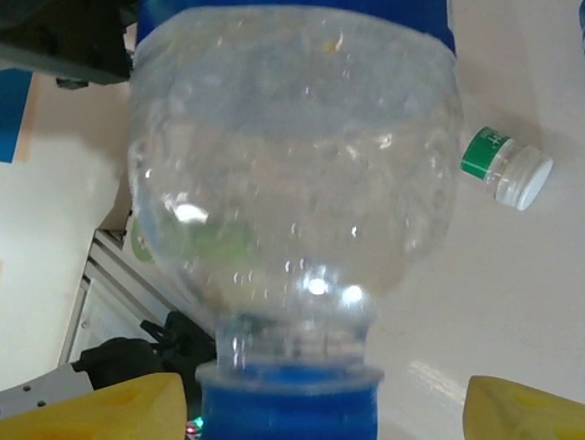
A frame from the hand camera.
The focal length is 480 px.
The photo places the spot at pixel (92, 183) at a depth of 677 mm.
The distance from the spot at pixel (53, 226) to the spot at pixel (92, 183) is 76 mm.
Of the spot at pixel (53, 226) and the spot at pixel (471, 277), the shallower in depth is the spot at pixel (471, 277).
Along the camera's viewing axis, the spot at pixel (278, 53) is 79 mm out.
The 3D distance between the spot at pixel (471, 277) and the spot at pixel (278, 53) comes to 306 mm.
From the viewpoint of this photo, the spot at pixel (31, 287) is 667 mm away.
